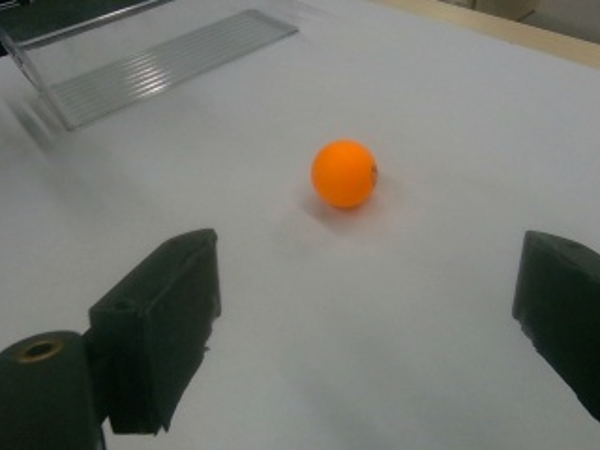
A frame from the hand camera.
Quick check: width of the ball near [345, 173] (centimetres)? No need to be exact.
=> about 4cm
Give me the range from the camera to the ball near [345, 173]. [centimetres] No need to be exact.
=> about 24cm
